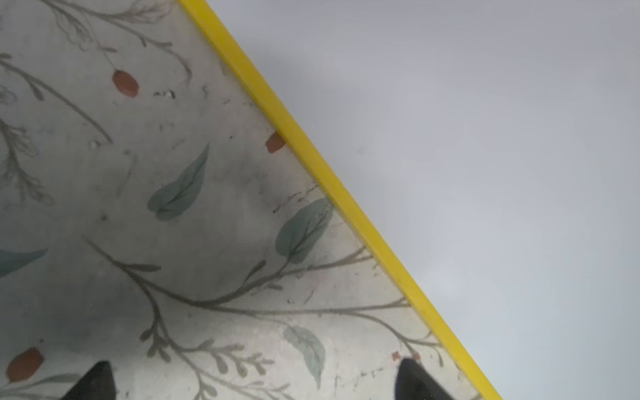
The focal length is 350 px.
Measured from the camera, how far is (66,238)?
0.092 meters

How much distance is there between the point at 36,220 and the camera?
87mm

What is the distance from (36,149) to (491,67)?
0.159 metres

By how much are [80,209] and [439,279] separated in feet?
0.436

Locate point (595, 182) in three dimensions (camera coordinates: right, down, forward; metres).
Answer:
(0.117, -0.008, 0.180)

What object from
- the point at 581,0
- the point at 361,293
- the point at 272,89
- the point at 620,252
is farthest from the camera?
the point at 620,252

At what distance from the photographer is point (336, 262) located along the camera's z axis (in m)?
0.132

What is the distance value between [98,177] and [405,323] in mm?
123

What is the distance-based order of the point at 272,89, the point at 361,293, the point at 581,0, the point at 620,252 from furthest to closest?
1. the point at 620,252
2. the point at 581,0
3. the point at 361,293
4. the point at 272,89

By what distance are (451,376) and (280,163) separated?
0.114 metres

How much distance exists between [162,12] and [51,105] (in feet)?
0.133

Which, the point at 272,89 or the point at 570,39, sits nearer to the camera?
the point at 272,89

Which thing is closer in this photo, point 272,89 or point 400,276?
point 272,89

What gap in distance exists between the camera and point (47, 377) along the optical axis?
0.314ft

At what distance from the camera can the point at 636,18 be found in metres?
0.174

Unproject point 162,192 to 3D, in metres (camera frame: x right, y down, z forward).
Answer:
(-0.049, -0.002, 0.102)

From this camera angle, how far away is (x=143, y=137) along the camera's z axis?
96 mm

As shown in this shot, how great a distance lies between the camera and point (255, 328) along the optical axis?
4.82 inches

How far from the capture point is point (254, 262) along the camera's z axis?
11.8 centimetres

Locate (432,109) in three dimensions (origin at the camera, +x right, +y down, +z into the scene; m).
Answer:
(0.040, -0.032, 0.138)

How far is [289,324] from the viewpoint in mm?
128

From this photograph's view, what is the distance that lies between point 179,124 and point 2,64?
4.9 centimetres

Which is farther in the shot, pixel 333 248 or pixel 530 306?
pixel 530 306
